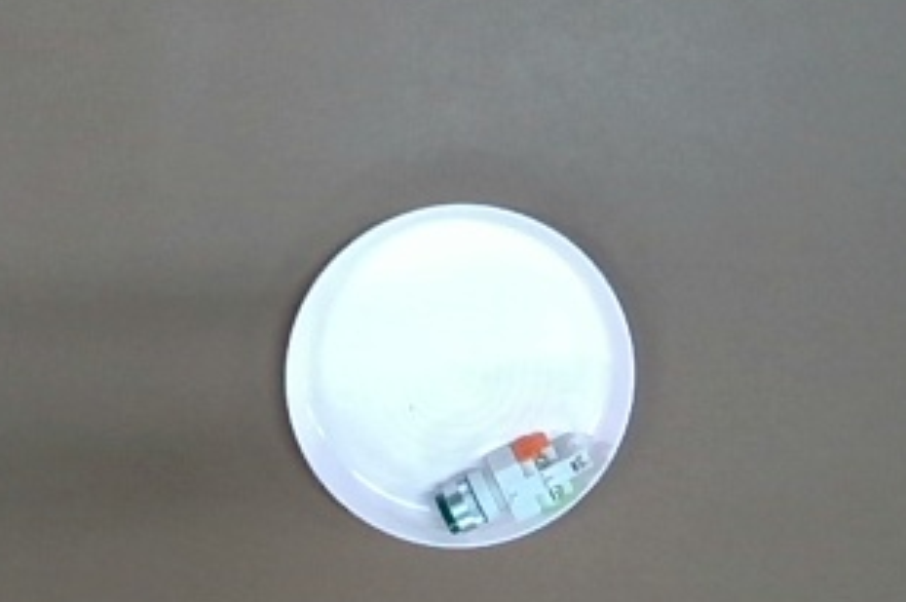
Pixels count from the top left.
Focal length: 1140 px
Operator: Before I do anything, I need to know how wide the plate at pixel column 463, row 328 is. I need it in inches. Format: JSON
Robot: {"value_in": 7.3}
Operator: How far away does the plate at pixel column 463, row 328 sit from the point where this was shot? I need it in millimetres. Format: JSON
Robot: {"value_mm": 609}
